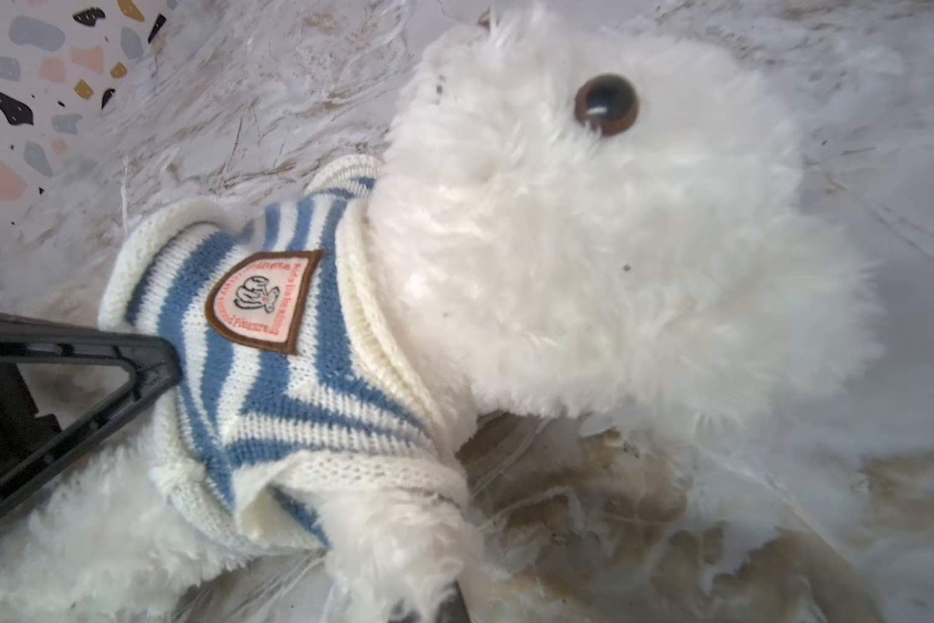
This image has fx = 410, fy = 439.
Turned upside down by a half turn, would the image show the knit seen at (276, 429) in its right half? yes
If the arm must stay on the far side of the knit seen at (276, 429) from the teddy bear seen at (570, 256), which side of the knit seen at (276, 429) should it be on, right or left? left
